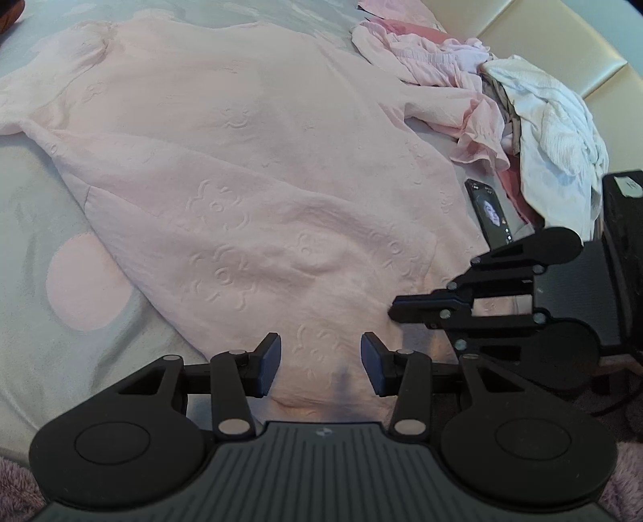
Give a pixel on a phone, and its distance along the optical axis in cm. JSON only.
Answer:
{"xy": [492, 213], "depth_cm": 40.7}

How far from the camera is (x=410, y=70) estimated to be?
0.489m

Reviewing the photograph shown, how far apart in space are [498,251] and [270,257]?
0.543 feet

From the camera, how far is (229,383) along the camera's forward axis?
0.080m

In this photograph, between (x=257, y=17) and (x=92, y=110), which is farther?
(x=257, y=17)

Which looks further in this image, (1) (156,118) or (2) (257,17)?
(2) (257,17)

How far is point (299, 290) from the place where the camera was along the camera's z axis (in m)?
0.207

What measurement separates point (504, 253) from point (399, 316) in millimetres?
93

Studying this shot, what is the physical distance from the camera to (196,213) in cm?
18.9

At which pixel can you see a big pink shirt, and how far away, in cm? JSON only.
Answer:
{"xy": [249, 169], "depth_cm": 22.2}

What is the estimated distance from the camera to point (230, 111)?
23.1 centimetres

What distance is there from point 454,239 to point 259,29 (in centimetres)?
43.3

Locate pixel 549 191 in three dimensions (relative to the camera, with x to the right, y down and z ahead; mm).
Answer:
(432, -146, 440)

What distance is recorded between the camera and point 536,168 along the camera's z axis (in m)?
0.452

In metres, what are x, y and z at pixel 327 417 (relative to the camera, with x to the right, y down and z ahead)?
(0.003, 0.102, 0.186)

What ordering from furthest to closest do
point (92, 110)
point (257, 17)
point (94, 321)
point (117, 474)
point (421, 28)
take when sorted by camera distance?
point (421, 28), point (257, 17), point (92, 110), point (94, 321), point (117, 474)

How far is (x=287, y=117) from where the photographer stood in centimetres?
25.4

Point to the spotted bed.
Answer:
(48, 225)

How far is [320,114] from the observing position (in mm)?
281

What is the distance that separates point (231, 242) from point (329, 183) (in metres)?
0.102
